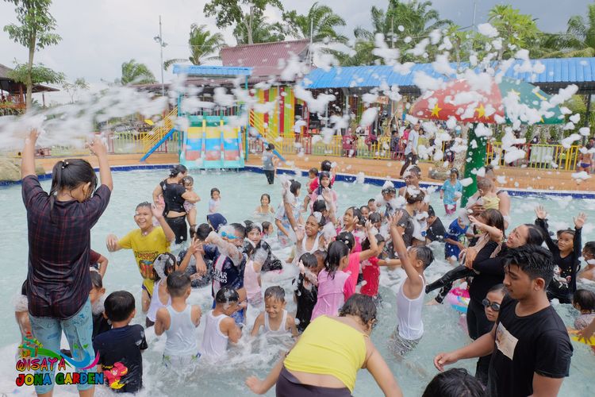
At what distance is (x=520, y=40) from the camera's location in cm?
1298

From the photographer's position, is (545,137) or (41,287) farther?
(545,137)

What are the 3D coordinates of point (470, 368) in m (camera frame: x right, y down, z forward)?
(1.55, 1.52, 3.83)

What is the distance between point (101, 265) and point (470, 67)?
12684 millimetres

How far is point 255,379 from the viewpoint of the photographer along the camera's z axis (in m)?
2.36

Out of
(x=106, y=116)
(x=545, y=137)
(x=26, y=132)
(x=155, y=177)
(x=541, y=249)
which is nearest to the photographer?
(x=541, y=249)

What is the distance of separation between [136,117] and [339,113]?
20.6 meters

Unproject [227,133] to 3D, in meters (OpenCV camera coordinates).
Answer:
(-2.69, -2.47, 16.36)

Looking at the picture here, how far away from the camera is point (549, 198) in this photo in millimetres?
11383

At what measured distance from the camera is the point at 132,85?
35.8 meters

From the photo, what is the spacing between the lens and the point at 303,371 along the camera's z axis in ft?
6.00

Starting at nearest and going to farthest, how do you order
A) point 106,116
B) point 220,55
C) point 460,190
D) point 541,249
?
point 541,249
point 106,116
point 460,190
point 220,55

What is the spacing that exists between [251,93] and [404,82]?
7752 millimetres

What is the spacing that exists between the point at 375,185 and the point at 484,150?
4454 millimetres

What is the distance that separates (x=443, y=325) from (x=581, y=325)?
126 cm

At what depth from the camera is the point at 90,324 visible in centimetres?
256

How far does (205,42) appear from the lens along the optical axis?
33375 mm

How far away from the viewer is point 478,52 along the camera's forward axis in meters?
13.6

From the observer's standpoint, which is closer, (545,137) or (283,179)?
(283,179)

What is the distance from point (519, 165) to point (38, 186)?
16137 mm

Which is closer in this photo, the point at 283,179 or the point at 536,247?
the point at 536,247

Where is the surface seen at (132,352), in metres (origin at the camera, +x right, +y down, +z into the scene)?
(-1.14, 1.06, 2.96)

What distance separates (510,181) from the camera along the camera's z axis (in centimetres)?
1309
